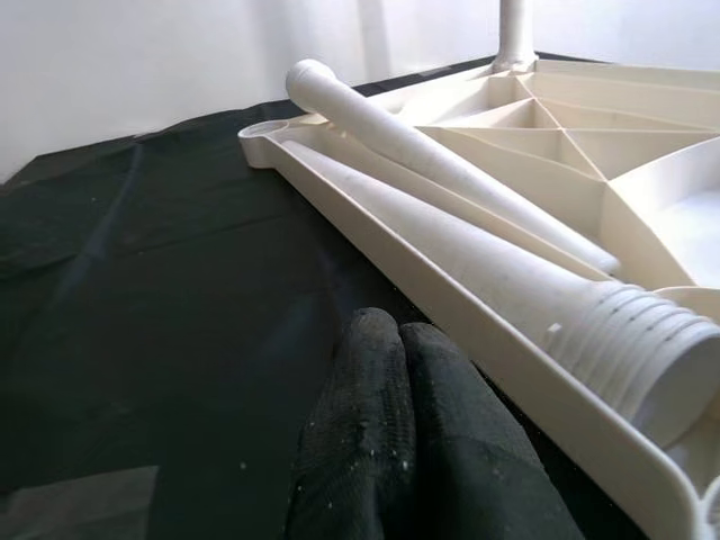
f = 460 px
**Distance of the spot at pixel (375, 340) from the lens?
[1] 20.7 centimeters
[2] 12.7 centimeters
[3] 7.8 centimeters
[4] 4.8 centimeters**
3

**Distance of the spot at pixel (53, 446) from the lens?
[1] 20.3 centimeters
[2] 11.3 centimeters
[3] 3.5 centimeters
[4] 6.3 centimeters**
1

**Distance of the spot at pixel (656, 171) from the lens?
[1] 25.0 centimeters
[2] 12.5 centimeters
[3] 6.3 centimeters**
1

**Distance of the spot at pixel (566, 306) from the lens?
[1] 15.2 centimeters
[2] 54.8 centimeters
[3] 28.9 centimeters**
1

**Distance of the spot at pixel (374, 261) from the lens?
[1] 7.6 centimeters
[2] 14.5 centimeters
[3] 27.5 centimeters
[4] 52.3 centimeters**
3

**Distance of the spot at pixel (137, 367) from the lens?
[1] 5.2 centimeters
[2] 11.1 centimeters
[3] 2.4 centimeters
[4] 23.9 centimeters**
4

